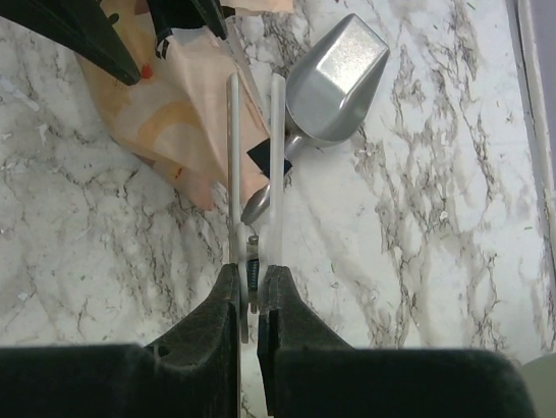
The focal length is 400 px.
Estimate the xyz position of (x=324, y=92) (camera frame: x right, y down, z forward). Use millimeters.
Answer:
(46, -116, 404)

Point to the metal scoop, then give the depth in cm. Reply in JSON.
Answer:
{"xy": [337, 79], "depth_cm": 40.8}

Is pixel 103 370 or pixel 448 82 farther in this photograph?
pixel 448 82

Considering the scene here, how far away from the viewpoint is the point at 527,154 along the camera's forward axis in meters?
0.489

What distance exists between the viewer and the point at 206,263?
349 millimetres

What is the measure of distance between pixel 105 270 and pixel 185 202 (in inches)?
3.41

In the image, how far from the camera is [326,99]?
40.4 cm

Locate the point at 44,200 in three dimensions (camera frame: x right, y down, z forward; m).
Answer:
(-0.185, -0.007, 0.315)

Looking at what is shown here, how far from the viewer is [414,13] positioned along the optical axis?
1.498ft

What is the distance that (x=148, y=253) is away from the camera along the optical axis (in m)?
0.335

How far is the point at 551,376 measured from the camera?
36.3 centimetres

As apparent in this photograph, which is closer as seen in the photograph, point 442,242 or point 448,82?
point 442,242

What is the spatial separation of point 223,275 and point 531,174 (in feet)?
1.603

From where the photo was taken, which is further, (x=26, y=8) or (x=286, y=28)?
(x=286, y=28)

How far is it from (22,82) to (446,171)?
1.361ft

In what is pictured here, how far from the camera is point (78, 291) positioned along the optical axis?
31.5 centimetres

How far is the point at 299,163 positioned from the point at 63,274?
22.7 centimetres

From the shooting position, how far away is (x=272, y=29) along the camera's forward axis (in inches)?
15.63

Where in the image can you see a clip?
(263, 155)
